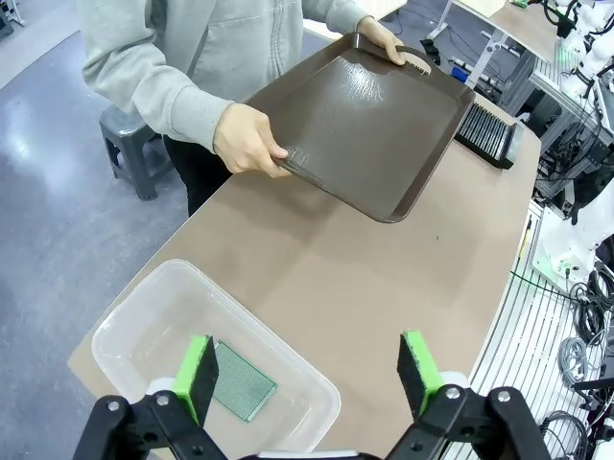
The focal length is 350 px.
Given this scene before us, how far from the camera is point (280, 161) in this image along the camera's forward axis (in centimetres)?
46.7

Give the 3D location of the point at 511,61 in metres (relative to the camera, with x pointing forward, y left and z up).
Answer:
(2.672, -2.001, 1.690)

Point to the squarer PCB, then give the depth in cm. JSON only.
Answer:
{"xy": [242, 380], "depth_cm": 50.7}

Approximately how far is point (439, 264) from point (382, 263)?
0.122 metres

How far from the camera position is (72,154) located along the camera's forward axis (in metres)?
1.613

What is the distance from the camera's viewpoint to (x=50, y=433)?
3.329ft

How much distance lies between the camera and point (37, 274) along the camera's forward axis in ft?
4.290

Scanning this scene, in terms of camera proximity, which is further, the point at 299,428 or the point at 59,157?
the point at 59,157

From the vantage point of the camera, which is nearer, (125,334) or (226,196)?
(125,334)

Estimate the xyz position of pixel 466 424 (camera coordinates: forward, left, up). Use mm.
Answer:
(90, -51, -60)

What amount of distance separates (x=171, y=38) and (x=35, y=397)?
154.6cm

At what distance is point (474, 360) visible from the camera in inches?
22.41

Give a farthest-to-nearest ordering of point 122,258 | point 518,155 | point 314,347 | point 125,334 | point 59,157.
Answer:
point 59,157
point 122,258
point 518,155
point 314,347
point 125,334

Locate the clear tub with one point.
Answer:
(124, 331)

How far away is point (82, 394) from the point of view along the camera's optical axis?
44.57 inches

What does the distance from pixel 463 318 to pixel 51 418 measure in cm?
160.9

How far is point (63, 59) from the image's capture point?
6.338 ft

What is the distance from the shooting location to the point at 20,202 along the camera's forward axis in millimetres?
1444

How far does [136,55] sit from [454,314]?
0.701 meters
